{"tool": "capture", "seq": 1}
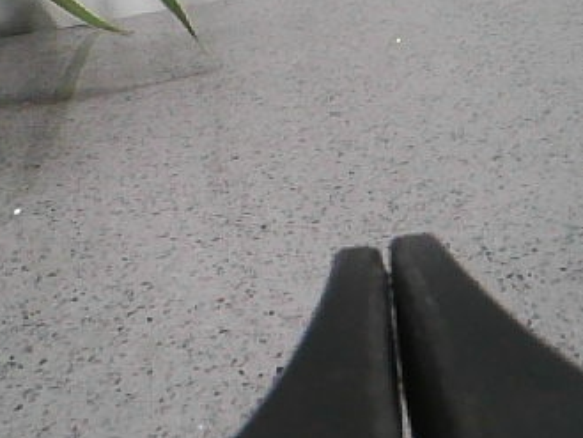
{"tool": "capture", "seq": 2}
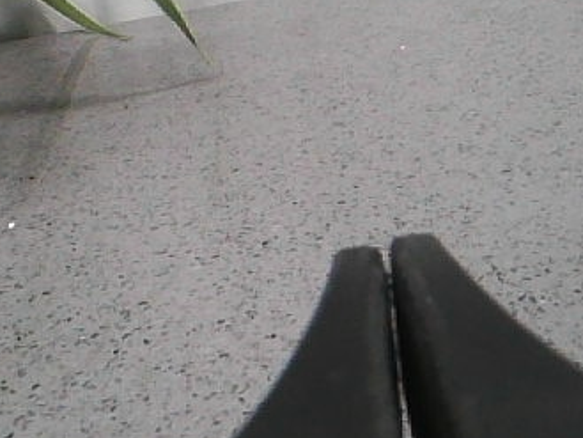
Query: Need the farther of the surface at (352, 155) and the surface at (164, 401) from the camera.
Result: The surface at (352, 155).
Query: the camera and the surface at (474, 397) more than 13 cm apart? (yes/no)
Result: No.
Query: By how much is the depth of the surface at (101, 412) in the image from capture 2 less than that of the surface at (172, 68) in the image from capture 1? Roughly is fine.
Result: 25 cm.
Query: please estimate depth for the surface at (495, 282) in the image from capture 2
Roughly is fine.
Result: 30 cm.
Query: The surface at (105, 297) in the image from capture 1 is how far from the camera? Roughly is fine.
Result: 33 cm.
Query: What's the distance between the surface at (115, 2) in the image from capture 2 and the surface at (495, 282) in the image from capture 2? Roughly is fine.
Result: 44 cm.
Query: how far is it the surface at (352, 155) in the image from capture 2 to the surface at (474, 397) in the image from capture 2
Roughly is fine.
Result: 32 cm.
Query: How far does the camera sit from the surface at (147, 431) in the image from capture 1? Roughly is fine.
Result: 26 cm.
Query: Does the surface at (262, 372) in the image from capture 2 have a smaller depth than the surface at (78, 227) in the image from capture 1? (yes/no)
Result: Yes.
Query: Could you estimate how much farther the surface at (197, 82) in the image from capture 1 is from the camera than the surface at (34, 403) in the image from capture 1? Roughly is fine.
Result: 21 cm.
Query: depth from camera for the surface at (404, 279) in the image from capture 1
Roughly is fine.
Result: 10 cm.
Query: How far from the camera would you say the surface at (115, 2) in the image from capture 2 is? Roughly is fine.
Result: 64 cm.
